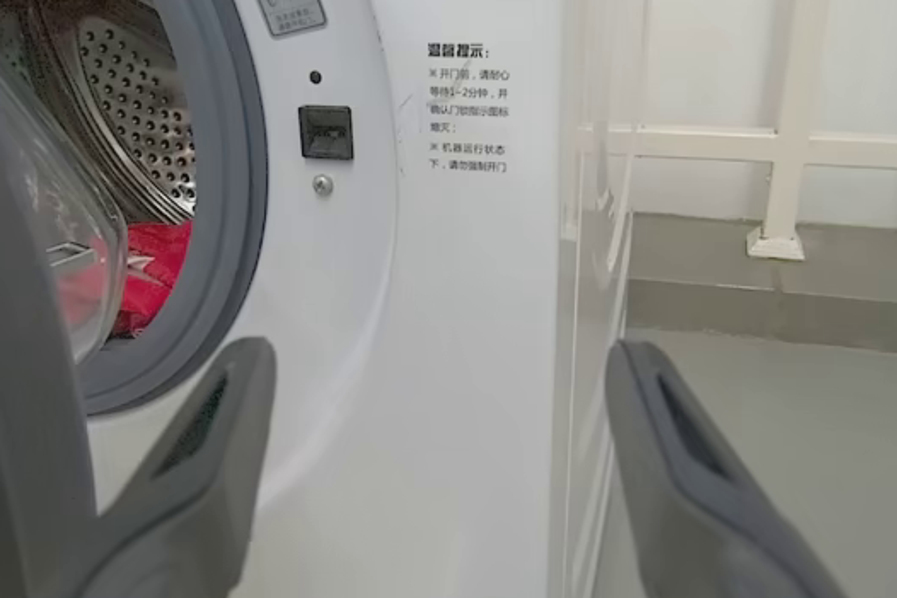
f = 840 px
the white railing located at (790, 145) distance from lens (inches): 44.4
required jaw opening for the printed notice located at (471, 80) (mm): 30
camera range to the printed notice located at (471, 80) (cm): 29.2
